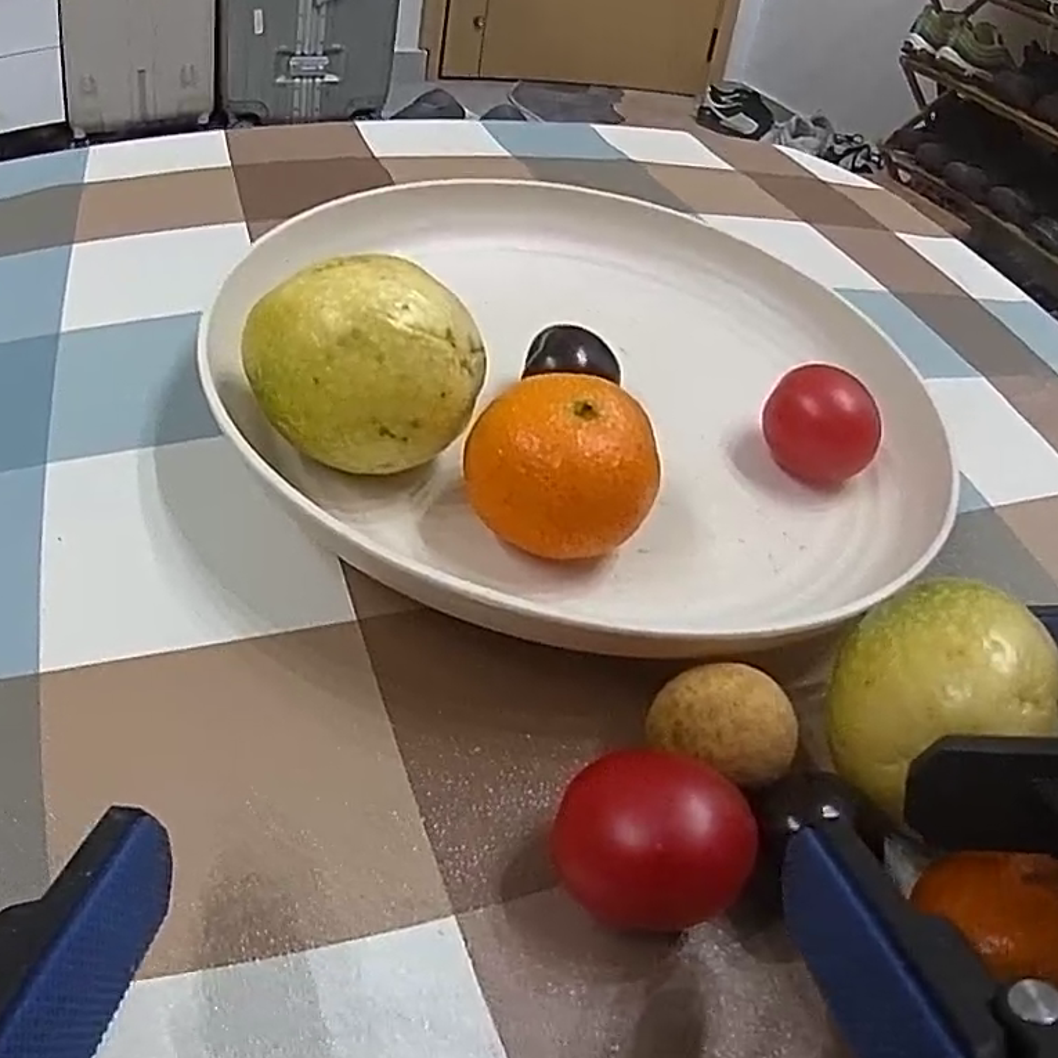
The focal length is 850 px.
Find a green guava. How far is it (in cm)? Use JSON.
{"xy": [948, 688], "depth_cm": 12.3}
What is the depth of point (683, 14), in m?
1.99
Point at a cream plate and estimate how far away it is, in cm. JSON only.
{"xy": [775, 273], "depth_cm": 26.0}
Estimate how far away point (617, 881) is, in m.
0.12
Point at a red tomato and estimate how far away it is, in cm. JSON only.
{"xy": [823, 421], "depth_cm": 20.0}
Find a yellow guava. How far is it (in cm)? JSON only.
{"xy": [360, 363], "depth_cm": 16.2}
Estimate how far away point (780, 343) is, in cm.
25.9
